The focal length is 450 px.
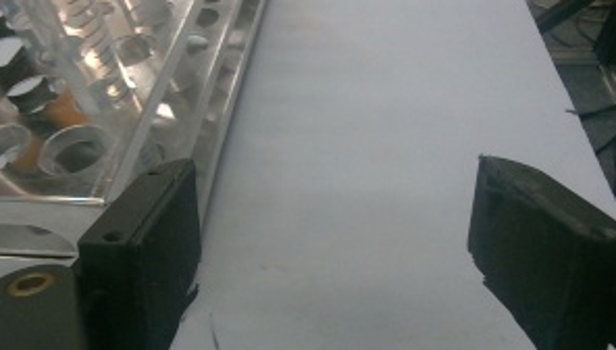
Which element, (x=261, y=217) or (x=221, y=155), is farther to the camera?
(x=221, y=155)

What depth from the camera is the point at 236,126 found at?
0.236 m

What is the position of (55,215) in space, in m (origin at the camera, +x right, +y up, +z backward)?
(-0.068, -0.011, -0.120)

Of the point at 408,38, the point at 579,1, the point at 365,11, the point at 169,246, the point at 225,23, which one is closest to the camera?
the point at 169,246

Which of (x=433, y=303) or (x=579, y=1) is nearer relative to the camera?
(x=433, y=303)

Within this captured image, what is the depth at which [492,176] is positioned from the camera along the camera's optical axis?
96 mm

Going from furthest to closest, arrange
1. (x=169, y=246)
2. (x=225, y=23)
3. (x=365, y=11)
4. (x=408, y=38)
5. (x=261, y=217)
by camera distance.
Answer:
1. (x=365, y=11)
2. (x=408, y=38)
3. (x=225, y=23)
4. (x=261, y=217)
5. (x=169, y=246)

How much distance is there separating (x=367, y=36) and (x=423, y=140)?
94mm

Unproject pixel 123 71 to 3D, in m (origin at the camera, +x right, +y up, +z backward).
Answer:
(-0.056, 0.031, -0.138)

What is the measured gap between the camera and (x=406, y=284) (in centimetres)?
17.0

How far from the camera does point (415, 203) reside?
7.70 inches

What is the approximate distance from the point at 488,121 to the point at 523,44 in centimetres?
7.3

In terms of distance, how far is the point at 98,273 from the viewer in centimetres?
7.0

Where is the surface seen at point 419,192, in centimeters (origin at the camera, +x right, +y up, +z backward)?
(4.9, -0.8, -20.0)

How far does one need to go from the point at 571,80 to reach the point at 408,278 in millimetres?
1371

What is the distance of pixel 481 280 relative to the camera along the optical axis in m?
0.170

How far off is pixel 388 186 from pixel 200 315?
9.7 cm

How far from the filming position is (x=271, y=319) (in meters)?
0.164

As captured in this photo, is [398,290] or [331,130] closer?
[398,290]

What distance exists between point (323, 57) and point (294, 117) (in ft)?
0.178

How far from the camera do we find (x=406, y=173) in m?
0.207

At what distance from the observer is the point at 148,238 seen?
0.074 meters
